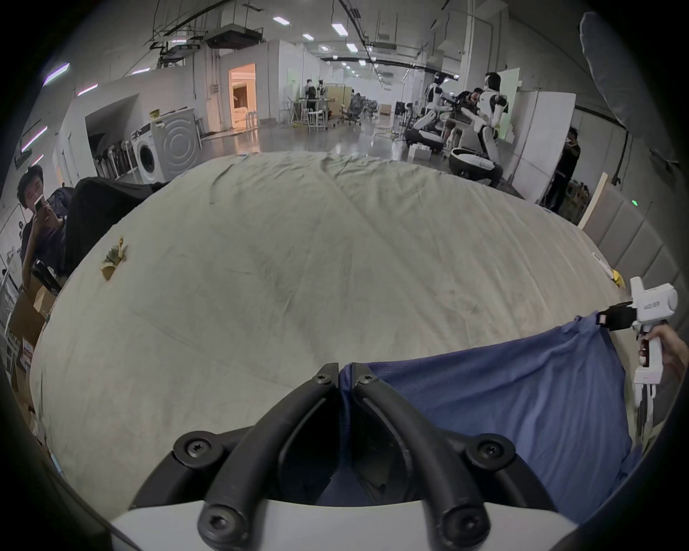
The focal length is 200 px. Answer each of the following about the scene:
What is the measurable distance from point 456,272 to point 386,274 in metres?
0.113

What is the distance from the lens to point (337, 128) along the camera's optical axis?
4.136 metres

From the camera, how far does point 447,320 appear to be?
22.2 cm

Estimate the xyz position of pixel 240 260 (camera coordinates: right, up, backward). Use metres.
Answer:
(-0.150, 0.023, -0.271)

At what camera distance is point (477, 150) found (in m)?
2.194

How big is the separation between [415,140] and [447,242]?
3.566m

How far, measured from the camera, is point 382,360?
18.7cm

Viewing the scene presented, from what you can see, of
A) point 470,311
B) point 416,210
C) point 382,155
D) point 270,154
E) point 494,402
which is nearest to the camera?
point 494,402

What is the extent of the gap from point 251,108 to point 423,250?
749.8 centimetres

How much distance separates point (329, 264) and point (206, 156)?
446.2cm

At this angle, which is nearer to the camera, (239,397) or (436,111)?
(239,397)

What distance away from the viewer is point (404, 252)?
0.301 meters

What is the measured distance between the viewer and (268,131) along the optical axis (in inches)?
159.96

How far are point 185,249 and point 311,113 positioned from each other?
5000 mm

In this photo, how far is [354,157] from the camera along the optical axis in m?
0.650

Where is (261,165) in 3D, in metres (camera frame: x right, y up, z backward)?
(-0.277, 0.369, -0.577)

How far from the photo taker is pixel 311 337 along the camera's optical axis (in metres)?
0.201

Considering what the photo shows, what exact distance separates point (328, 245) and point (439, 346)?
0.202m

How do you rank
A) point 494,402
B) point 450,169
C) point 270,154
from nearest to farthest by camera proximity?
1. point 494,402
2. point 270,154
3. point 450,169

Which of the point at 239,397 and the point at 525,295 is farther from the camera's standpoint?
the point at 525,295

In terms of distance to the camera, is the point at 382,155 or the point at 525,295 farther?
the point at 382,155

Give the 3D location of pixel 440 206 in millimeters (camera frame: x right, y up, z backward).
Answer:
(224, 166, -430)

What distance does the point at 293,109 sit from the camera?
4697 millimetres
